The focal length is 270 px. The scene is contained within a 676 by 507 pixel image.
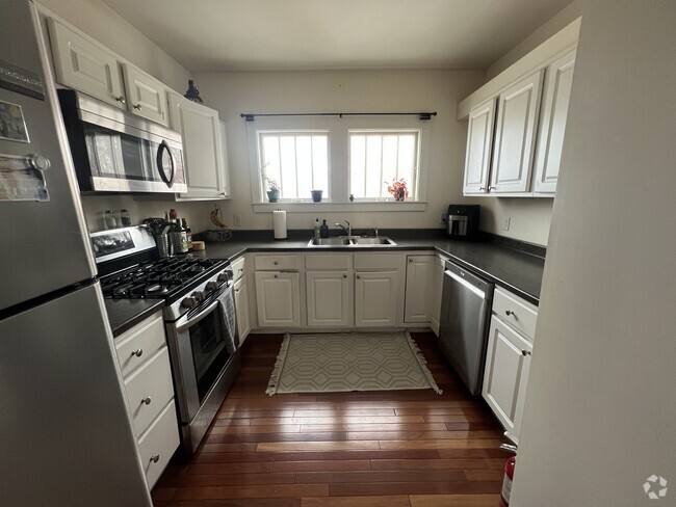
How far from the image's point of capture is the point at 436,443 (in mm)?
1613

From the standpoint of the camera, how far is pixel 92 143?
4.23 ft

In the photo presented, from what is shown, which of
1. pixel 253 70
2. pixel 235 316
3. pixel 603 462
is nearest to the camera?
pixel 603 462

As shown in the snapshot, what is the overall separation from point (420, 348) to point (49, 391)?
8.18ft

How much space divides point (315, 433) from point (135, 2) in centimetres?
299

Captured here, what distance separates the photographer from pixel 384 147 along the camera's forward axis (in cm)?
306

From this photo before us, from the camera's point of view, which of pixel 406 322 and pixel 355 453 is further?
pixel 406 322

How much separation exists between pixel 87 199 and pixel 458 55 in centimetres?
315

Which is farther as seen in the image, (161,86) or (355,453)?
(161,86)

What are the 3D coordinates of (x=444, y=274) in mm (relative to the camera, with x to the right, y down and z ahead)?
(917, 183, 2357)

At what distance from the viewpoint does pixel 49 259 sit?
604 millimetres

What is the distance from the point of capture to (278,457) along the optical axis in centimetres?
153

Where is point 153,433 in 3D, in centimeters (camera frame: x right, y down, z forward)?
(-85, 83, 126)

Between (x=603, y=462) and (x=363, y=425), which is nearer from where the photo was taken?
(x=603, y=462)

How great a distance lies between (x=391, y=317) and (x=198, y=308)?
1.83 meters

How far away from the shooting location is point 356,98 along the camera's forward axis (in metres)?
2.87

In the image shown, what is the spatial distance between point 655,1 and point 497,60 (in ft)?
9.33

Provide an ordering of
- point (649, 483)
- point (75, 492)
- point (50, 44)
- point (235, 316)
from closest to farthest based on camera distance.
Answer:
point (649, 483) → point (75, 492) → point (50, 44) → point (235, 316)

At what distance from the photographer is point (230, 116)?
2893mm

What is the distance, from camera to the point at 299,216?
3.12 meters

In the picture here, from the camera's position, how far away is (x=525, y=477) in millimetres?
733

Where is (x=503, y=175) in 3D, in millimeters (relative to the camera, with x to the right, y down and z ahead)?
(1255, -594, 2072)

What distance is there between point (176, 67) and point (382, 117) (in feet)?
6.68
